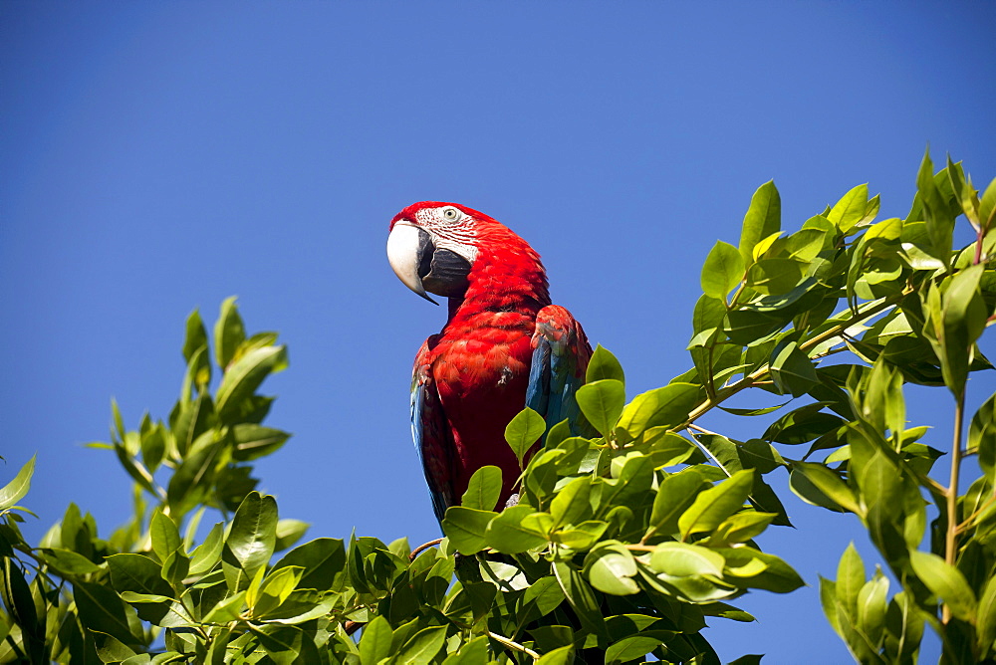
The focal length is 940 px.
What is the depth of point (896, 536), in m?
0.534
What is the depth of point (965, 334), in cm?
55.0
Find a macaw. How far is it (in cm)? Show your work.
Position in the image: (480, 344)
Edge pixels: (465, 207), (498, 506)
Apparent size = sqrt((498 - 465)^2 + (506 - 207)^2) = 301 px
Actual size: about 36.0 cm
Depth = focal length * actual size / apparent size = 940 * 36.0 / 301 = 112.4 cm
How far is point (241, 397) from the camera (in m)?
0.637
